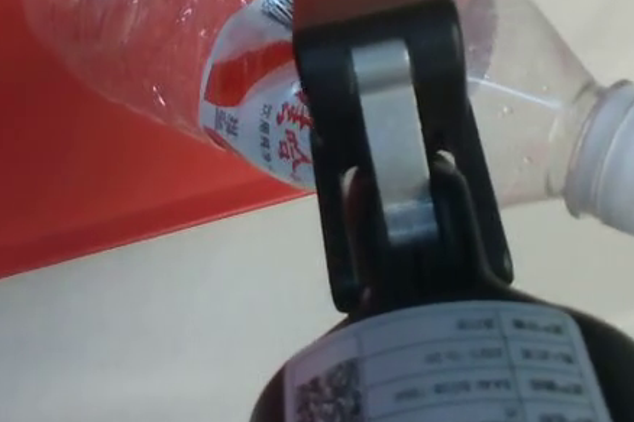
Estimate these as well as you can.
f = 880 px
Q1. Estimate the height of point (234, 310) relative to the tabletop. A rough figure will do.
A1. 0 millimetres.

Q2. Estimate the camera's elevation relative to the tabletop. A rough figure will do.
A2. 367 millimetres.

